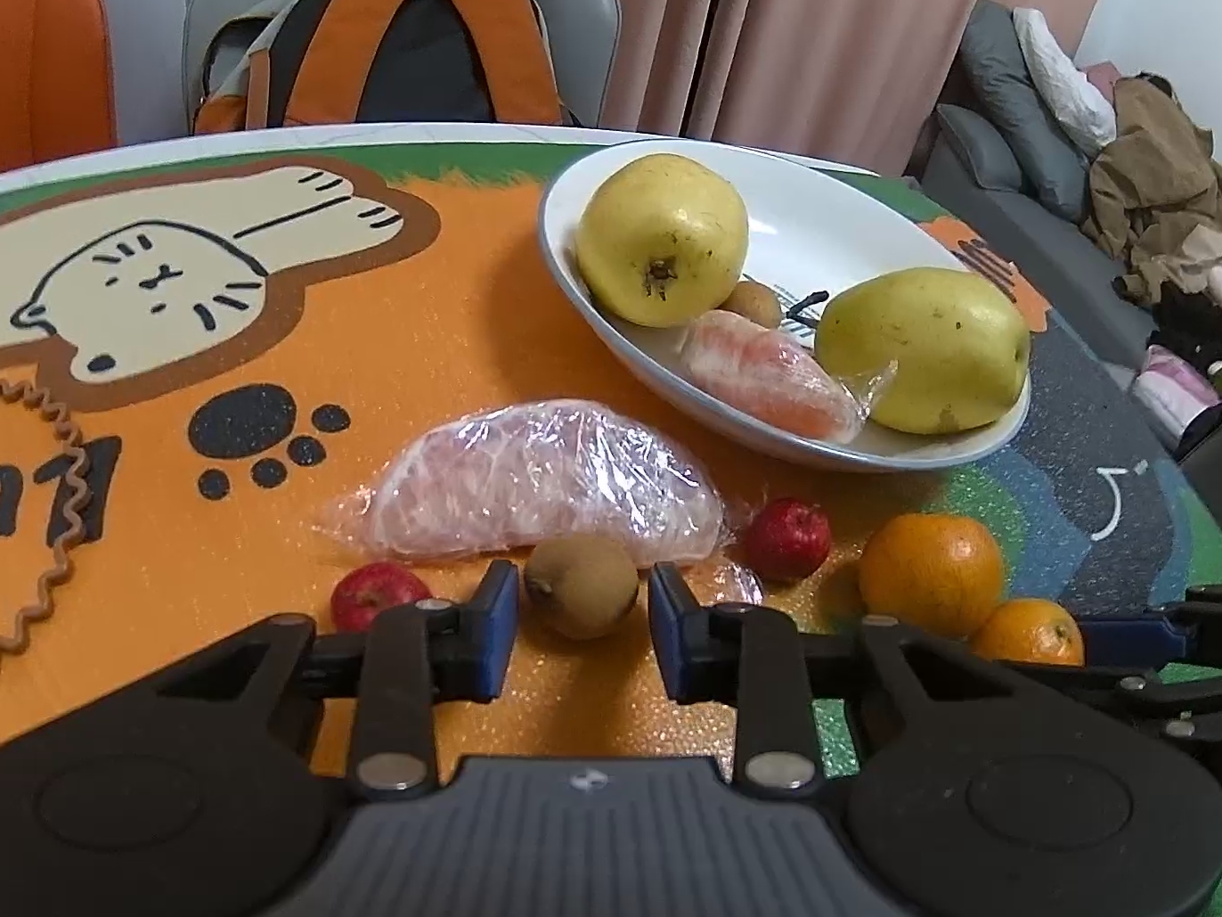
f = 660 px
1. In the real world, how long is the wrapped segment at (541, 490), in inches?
3.7 inches
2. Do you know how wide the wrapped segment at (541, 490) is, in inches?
1.6 inches
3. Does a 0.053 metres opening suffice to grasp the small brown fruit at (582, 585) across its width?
yes
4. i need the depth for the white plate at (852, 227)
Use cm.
30.7 centimetres
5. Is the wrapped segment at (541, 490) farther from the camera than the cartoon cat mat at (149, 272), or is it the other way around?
the cartoon cat mat
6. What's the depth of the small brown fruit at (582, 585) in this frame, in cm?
15.2 centimetres
